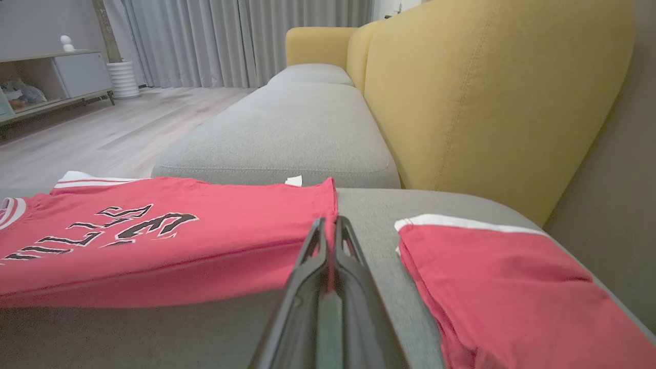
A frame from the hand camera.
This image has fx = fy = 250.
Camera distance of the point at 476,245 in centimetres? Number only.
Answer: 21.5
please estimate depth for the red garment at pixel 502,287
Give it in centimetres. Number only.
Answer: 17.5
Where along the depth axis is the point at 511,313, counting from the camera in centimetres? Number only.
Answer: 16.0
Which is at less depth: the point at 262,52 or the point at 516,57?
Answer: point at 516,57
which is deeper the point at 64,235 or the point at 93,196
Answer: point at 93,196
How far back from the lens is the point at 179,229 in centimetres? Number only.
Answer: 24.2
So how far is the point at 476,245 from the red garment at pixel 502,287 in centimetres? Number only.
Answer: 4.6
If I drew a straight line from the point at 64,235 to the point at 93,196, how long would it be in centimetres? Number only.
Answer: 10.2
